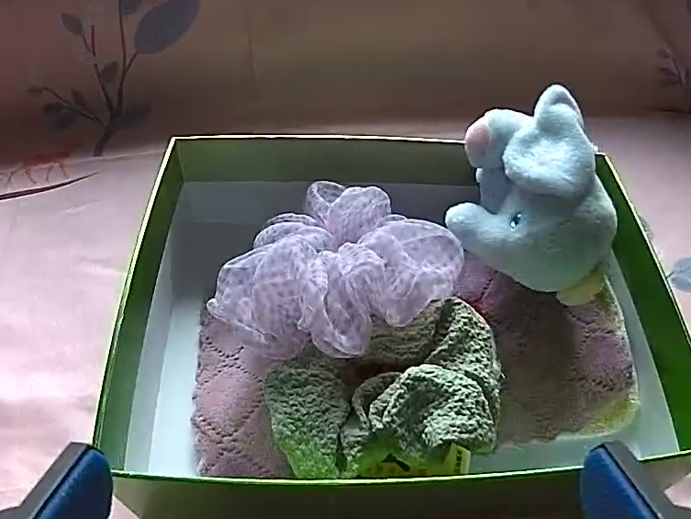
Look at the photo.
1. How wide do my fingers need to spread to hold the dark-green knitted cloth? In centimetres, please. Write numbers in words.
five centimetres
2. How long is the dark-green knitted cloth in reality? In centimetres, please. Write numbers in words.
ten centimetres
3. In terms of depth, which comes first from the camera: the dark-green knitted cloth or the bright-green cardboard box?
the dark-green knitted cloth
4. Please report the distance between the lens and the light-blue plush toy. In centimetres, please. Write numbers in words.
twenty-five centimetres
